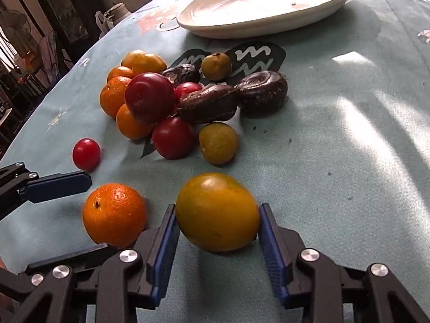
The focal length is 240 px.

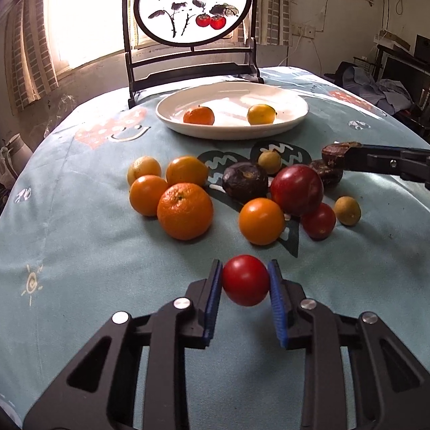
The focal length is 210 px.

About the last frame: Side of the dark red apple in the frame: right.
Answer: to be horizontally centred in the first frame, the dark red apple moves right.
